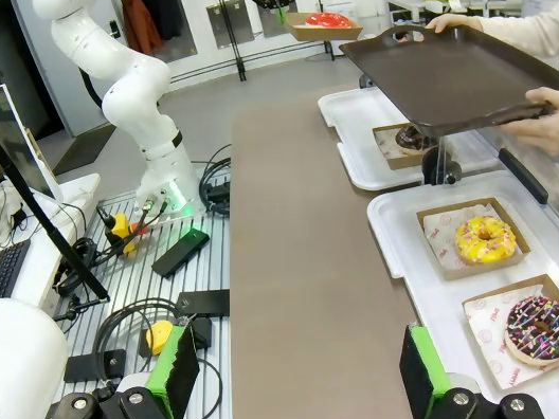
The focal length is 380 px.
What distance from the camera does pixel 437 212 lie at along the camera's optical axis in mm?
578

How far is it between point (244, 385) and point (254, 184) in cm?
44.8

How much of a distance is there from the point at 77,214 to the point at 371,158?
0.86 meters

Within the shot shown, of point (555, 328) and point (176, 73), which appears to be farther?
point (176, 73)

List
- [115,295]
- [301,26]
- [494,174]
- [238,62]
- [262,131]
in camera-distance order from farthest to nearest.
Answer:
[238,62], [262,131], [115,295], [301,26], [494,174]

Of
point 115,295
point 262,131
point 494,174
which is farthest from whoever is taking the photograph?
point 262,131

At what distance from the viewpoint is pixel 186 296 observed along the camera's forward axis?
0.78m

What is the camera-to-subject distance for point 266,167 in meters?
0.85

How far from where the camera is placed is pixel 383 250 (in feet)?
1.80

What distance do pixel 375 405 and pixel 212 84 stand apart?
3.98m

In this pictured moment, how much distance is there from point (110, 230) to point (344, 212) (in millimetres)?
606

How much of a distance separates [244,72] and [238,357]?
3.71 m

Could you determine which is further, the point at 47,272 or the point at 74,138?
the point at 74,138

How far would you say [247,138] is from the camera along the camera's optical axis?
0.99 m

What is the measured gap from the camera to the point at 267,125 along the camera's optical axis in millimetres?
1022

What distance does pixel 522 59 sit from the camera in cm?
50.2

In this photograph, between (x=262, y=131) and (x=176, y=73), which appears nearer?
(x=262, y=131)

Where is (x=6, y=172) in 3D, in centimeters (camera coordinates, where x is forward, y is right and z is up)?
(52.6, -45.5, 6.7)

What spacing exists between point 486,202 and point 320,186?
318mm

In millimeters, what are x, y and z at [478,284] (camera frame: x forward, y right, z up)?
(475, 275, -101)

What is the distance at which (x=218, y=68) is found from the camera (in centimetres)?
393.4

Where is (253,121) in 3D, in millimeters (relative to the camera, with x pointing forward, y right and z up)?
(1068, -73, 251)

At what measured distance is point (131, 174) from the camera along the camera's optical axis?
288.4 centimetres
